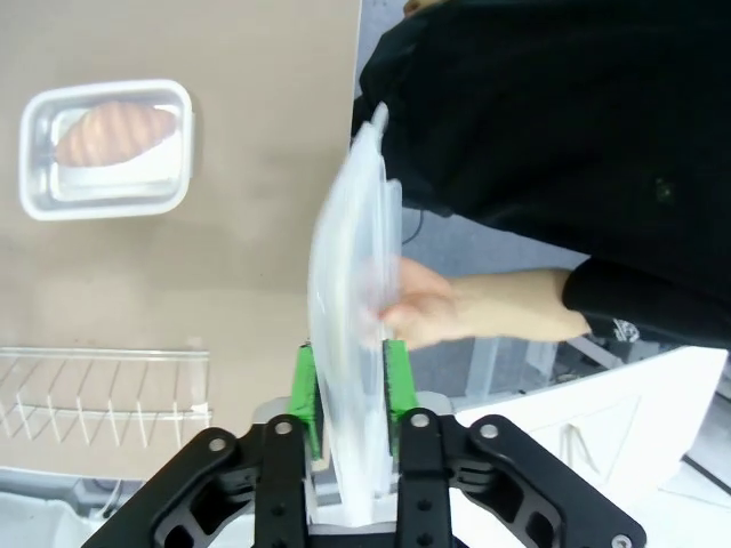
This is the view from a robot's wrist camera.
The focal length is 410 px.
Is the spot at pixel (x=69, y=159) nearer than 600 millimetres to the camera or not?
(A) Yes
(B) No
A
Can you tell how far the spot at pixel (x=118, y=452) is from the camera?
(A) 206 millimetres
(B) 309 millimetres
(C) 462 millimetres
C
Tell me the distance from the viewpoint to the spot at pixel (x=540, y=420).
(A) 718 millimetres
(B) 451 millimetres
A
I'm trying to figure out if the spot at pixel (x=235, y=332) or the spot at pixel (x=464, y=383) is closer to the camera. Which?
(A) the spot at pixel (x=464, y=383)
(B) the spot at pixel (x=235, y=332)
B
Give me the depth of the spot at pixel (x=632, y=477).
(A) 380 millimetres
(B) 604 millimetres
(C) 961 millimetres
(D) 1528 millimetres
C
The spot at pixel (x=80, y=271): less than 200 millimetres from camera?
(A) Yes
(B) No
B
For the log: distance between the spot at pixel (x=80, y=271) and the spot at pixel (x=235, y=332)?
(A) 934 millimetres
(B) 207 millimetres
(C) 440 millimetres
(D) 1984 millimetres
B
